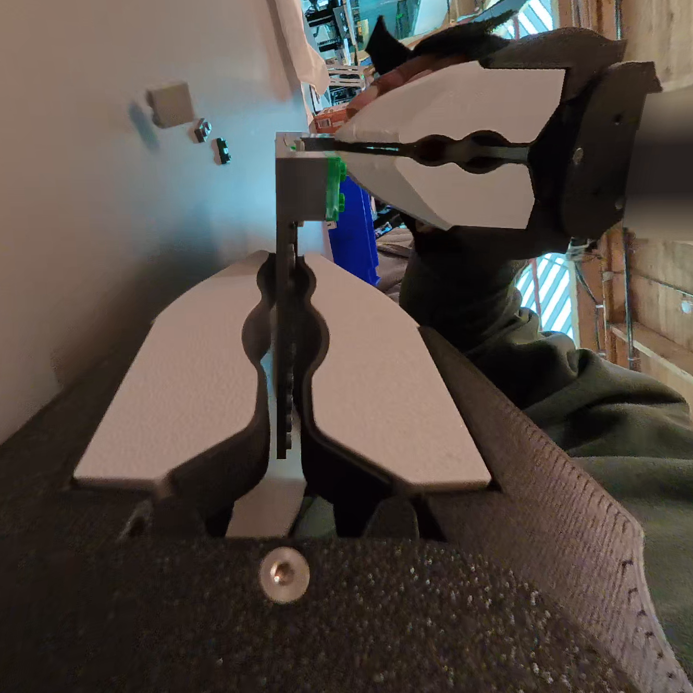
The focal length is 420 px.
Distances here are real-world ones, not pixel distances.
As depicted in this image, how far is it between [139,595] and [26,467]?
0.098 ft

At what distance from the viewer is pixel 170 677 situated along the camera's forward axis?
45 millimetres

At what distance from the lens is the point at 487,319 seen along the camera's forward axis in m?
0.395

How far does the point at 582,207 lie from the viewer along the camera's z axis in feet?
0.633

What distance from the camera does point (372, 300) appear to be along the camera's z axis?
4.13 inches

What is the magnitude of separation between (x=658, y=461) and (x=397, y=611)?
1.054 ft

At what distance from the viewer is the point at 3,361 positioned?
3.70 inches

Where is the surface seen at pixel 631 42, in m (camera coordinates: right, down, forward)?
(2.796, -3.059, 4.170)

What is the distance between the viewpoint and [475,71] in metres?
0.141

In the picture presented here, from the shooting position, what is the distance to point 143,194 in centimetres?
15.7

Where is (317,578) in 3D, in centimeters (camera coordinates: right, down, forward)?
(-0.4, 2.6, 5.4)

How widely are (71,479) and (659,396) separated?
437 millimetres

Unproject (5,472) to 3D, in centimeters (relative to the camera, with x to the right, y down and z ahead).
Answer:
(-5.2, 1.8, 6.0)

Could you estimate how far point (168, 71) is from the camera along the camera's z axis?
184mm

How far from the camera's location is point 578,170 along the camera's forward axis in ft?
0.593
